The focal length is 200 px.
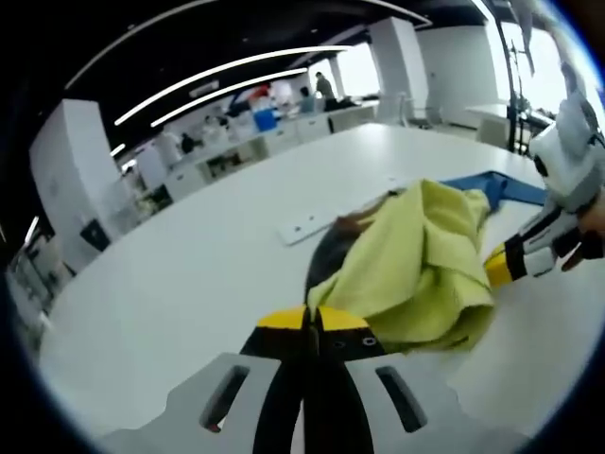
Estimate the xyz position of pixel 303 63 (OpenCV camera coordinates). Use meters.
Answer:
(-0.188, -4.903, 4.778)

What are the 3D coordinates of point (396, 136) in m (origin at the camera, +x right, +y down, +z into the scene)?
(0.331, -0.330, 0.669)

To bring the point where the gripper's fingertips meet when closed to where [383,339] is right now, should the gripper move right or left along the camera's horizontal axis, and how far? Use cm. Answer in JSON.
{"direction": "right", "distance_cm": 5.7}

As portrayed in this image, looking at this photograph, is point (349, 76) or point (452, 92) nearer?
point (452, 92)

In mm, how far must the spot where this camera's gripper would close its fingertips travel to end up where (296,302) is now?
103

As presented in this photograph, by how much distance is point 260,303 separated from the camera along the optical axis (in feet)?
0.747

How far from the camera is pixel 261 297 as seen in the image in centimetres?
23.6

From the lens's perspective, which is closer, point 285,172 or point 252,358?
point 252,358

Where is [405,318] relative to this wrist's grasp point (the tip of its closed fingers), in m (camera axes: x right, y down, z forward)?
(0.074, 0.021, 0.002)

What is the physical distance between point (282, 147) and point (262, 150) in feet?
1.200

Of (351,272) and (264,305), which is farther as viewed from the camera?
(264,305)

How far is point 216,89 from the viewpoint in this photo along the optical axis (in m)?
4.555

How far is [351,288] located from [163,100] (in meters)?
6.274

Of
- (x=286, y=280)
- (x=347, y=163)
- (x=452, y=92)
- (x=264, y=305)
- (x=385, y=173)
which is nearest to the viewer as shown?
(x=264, y=305)

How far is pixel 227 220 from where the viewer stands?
433mm

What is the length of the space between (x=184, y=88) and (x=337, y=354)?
6.138 m

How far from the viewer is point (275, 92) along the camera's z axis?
16.205 feet

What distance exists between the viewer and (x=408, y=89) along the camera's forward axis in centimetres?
301.6

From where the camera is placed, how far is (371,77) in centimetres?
381.0

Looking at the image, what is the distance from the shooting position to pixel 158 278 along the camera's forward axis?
317 millimetres

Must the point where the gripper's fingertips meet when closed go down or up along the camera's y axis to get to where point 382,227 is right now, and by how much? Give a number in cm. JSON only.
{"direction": "up", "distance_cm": 4.7}

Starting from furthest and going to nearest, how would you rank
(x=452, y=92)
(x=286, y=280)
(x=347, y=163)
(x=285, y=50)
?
(x=285, y=50), (x=452, y=92), (x=347, y=163), (x=286, y=280)

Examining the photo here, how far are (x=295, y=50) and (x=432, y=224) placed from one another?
574.4cm

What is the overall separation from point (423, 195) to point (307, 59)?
6.717 m

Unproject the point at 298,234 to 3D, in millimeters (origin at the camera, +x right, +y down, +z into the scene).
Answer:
(-19, 18, 323)

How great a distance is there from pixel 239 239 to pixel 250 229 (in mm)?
32

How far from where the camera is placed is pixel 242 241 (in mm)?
349
